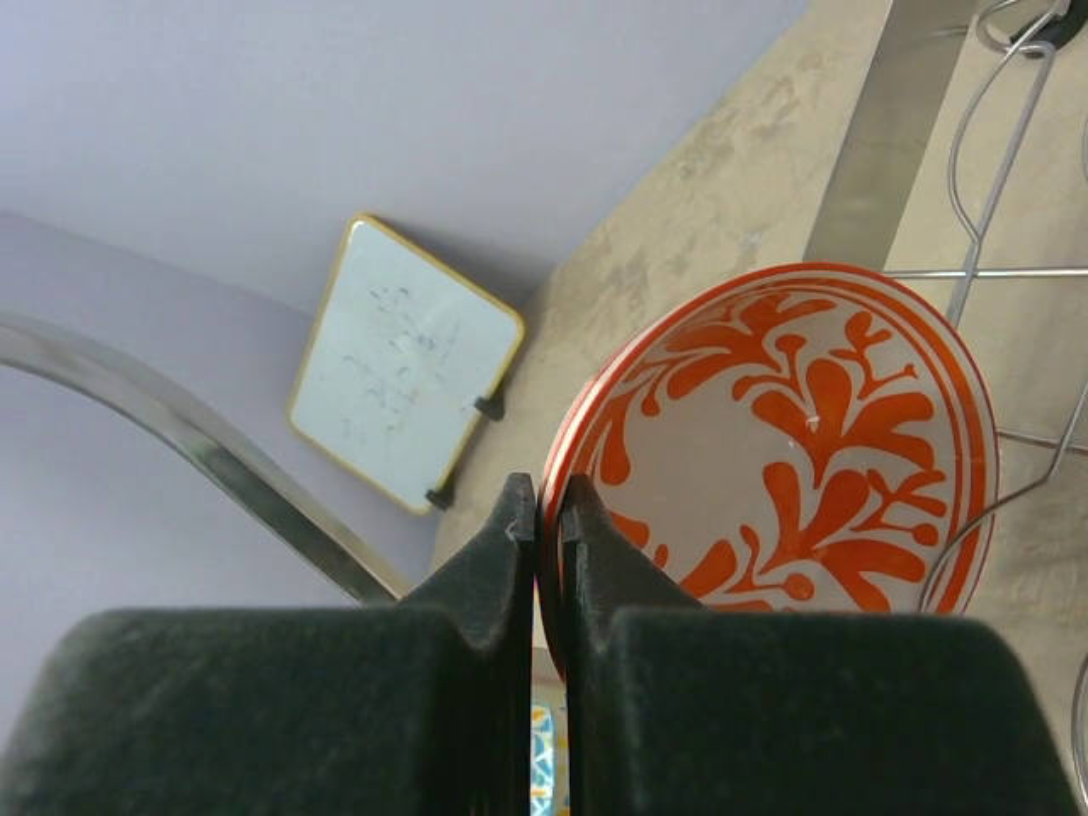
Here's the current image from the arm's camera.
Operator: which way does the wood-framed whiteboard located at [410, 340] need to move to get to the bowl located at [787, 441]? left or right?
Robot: right
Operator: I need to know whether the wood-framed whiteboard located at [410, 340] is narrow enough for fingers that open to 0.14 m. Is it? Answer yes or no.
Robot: no
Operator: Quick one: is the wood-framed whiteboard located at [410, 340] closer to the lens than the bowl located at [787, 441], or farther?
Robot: farther
